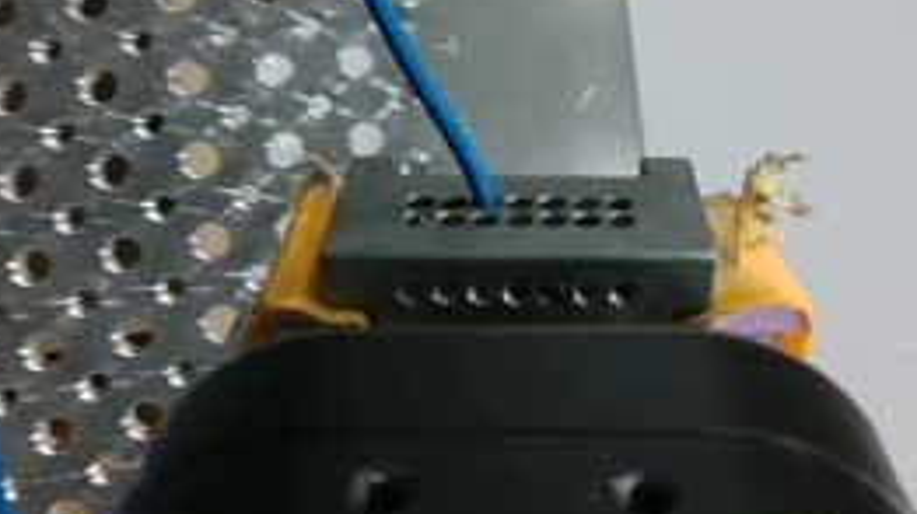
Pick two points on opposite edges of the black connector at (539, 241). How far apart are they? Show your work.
True span ≈ 4.2 cm
Edges: (327, 241), (712, 241)
Apparent span = 712 - 327 = 385 px
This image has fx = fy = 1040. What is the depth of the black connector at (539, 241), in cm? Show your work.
Depth = focal length · true span / apparent span = 1040 · 4.2 / 385 = 11.3 cm
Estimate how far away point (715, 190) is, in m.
0.282
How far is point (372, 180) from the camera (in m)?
0.127
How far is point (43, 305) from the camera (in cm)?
24.8
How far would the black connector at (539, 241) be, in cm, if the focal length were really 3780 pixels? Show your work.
Depth = focal length · true span / apparent span = 3780 · 4.2 / 385 = 41.2 cm
